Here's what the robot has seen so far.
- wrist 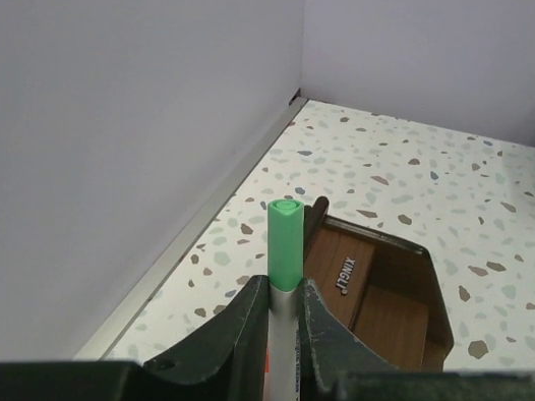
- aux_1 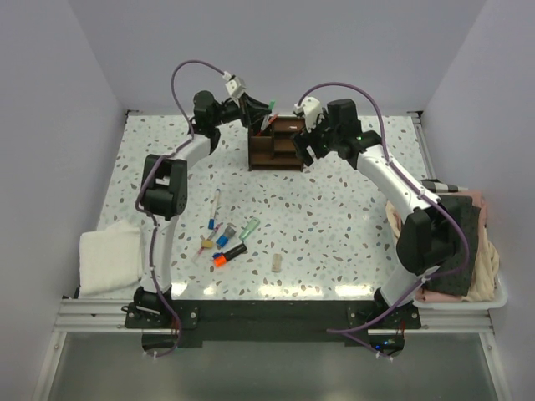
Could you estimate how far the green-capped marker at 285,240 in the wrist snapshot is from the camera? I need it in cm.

13.3 cm

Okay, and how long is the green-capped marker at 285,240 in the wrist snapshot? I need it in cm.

3.3 cm

